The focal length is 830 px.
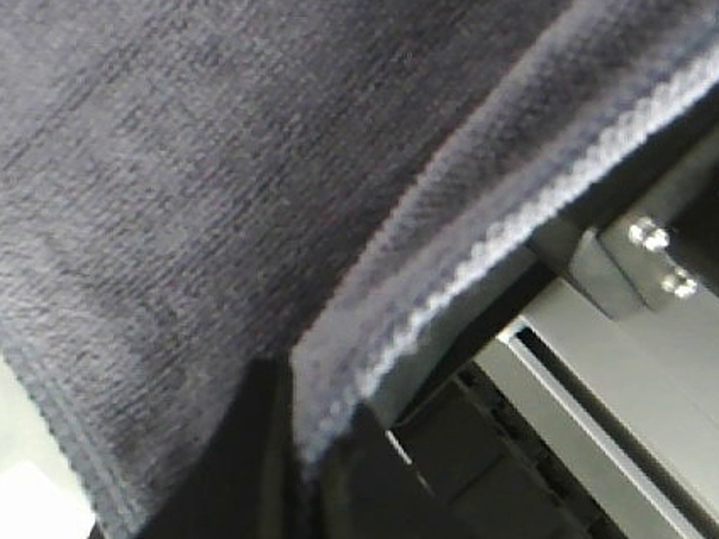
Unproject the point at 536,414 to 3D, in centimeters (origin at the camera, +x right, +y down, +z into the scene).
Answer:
(7.9, 6.4, 39.1)

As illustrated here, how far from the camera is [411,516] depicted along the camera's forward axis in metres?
0.081

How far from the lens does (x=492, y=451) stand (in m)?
0.393

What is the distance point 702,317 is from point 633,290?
99mm

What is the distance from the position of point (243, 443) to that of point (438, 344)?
29.7cm

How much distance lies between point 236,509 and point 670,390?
30.8 centimetres

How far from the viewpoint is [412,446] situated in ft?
1.338

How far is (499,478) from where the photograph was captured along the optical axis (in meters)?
0.391

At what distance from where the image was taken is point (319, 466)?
91 millimetres

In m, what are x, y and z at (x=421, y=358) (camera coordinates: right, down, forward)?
(0.027, 0.040, 0.384)

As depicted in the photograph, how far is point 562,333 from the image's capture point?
14.89 inches

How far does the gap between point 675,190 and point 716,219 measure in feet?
0.046

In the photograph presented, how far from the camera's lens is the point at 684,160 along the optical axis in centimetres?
23.8

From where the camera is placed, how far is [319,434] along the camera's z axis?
0.097 meters

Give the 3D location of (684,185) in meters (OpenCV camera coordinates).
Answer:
(0.090, -0.024, 0.243)

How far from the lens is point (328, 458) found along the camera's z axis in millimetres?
92

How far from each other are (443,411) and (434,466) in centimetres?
2.6
